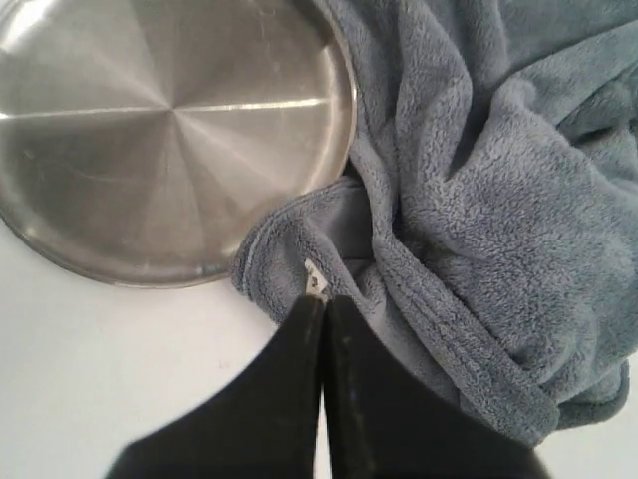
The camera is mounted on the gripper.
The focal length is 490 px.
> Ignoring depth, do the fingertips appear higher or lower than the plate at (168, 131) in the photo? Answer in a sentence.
In the photo, the fingertips appear lower than the plate at (168, 131).
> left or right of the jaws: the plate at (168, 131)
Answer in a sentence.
To grasp the plate at (168, 131), the jaws have to slide left.
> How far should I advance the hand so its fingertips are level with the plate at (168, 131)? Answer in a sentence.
The fingertips would come level with the plate at (168, 131) after a forward move of 24.5 cm.
